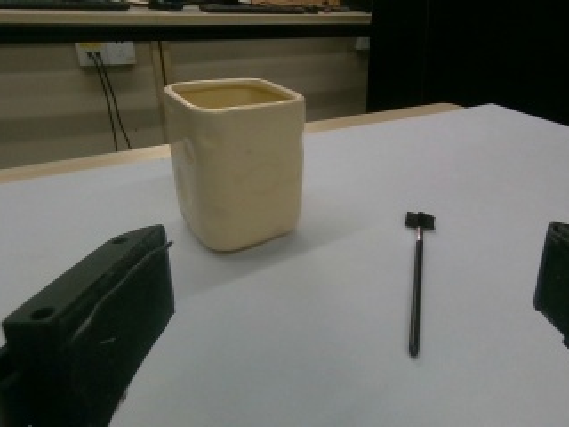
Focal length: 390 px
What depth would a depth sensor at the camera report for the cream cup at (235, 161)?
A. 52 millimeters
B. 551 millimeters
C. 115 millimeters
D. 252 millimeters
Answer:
D.
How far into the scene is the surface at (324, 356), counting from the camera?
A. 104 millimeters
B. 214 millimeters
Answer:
B.
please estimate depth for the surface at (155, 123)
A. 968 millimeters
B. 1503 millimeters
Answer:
B.
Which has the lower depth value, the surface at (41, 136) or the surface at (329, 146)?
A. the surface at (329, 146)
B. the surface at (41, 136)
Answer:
A.
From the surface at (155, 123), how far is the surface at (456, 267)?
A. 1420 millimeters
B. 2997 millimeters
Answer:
A.
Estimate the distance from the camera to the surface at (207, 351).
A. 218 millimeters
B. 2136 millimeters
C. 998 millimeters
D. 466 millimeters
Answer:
A.
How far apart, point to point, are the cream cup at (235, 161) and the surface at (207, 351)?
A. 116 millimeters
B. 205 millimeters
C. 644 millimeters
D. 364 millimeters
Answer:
A.
